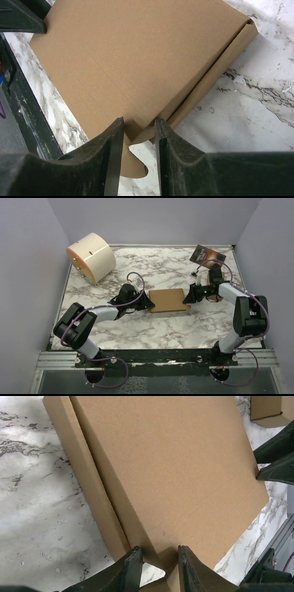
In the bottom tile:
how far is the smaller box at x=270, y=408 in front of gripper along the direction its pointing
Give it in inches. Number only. 11.1
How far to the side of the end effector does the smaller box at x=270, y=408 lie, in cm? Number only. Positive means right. 17.7
